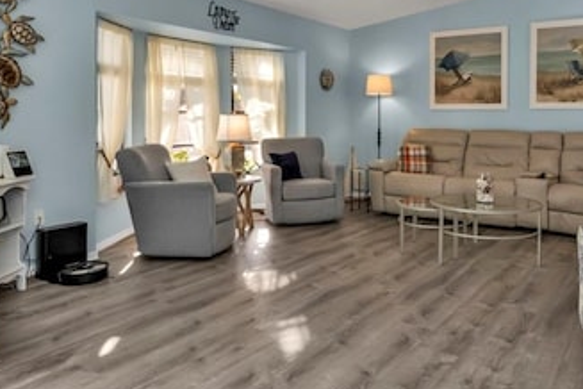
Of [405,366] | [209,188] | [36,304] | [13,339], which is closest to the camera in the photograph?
[405,366]

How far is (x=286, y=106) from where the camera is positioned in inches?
266

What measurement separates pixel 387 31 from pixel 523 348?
5.15 metres

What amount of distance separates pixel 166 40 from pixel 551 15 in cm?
417

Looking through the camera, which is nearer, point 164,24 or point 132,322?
point 132,322

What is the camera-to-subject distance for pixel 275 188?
556 centimetres

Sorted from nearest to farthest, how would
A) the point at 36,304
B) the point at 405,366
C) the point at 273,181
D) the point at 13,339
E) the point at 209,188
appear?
the point at 405,366, the point at 13,339, the point at 36,304, the point at 209,188, the point at 273,181

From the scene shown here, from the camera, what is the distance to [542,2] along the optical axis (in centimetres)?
544

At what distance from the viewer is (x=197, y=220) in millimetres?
4333

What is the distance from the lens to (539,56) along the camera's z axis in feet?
18.1

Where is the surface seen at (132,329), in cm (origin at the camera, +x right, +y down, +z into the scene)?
(-83, 71, 304)

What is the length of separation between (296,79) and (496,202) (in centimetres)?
313

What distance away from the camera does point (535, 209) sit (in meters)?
3.83

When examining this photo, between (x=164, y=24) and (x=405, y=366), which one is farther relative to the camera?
(x=164, y=24)

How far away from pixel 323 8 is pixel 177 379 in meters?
4.72

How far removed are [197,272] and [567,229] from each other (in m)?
3.41

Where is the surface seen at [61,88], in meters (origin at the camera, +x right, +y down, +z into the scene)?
(-1.70, -0.82, 4.17)

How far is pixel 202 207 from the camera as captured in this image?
170 inches

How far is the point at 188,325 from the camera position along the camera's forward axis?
305 cm

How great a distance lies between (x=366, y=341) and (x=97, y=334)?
1417 millimetres

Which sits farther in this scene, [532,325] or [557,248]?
[557,248]

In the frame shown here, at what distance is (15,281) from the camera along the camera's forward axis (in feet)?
12.8

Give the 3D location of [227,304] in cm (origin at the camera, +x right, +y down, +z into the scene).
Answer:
(-37, 66, 336)
